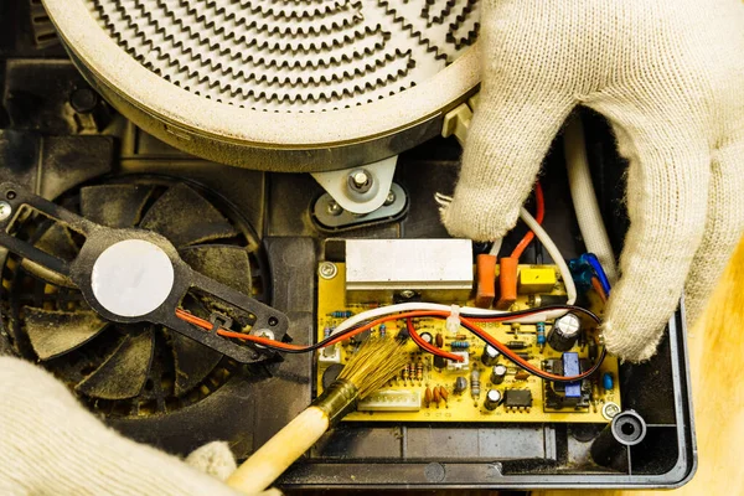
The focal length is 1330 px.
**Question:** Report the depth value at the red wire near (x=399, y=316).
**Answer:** 19.7 inches.

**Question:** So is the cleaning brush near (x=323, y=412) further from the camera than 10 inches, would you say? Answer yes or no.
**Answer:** Yes.

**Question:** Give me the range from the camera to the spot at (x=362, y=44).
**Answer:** 19.2 inches.

